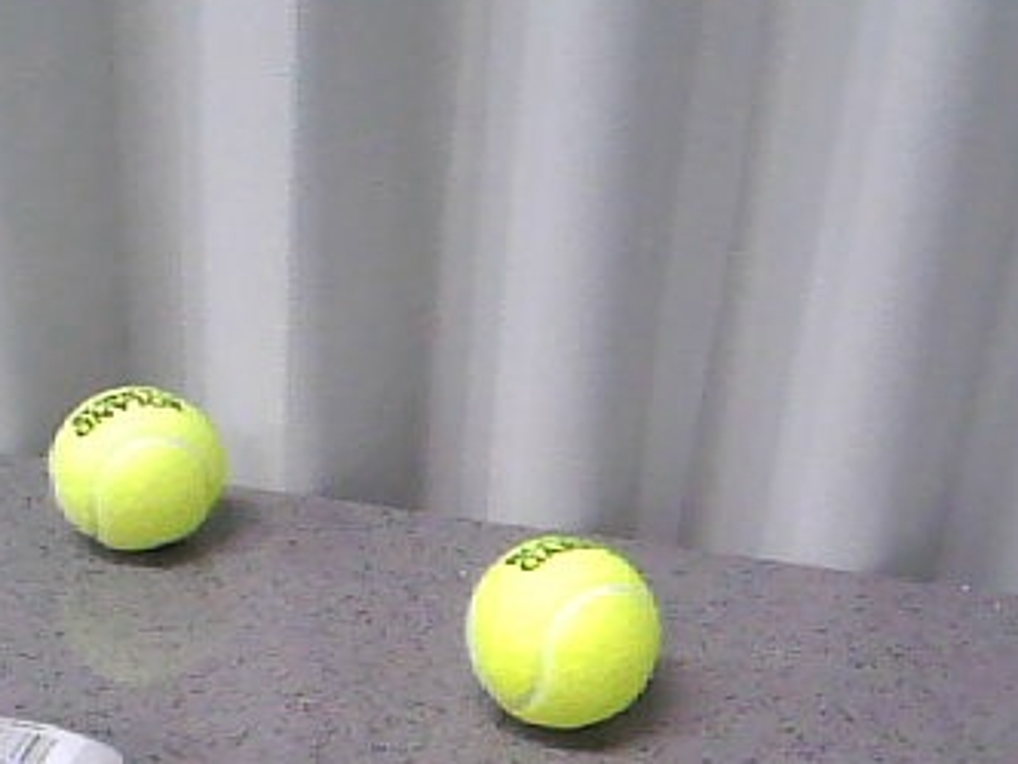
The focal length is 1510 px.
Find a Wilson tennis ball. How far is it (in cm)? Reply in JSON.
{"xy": [133, 455], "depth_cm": 58.9}
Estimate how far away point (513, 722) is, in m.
0.536
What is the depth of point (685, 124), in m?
0.624
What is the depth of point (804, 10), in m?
0.606
